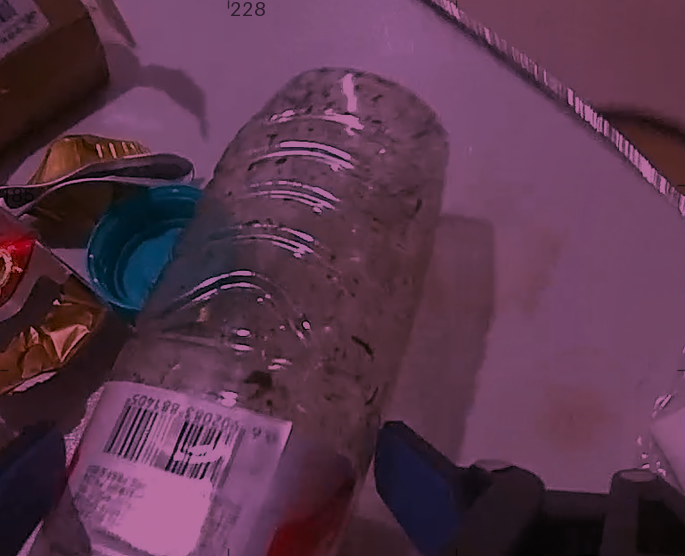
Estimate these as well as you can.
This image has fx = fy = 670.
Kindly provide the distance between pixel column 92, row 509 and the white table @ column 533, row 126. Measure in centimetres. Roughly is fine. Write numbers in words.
twenty-one centimetres
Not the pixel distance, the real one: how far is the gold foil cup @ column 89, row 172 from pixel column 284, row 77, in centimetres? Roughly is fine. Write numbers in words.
nine centimetres
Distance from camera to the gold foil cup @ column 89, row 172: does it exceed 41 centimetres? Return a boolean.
false
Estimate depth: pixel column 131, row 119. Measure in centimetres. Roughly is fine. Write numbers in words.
twenty-six centimetres
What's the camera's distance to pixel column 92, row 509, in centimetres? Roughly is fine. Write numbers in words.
eleven centimetres
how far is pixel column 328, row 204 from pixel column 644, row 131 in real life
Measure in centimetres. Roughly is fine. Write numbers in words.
fifty-four centimetres
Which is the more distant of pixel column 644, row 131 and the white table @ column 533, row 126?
pixel column 644, row 131
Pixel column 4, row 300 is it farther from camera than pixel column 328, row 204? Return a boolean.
true
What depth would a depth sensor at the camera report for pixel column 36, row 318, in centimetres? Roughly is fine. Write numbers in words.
nineteen centimetres
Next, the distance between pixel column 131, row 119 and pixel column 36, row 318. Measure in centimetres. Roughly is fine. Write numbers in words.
eleven centimetres
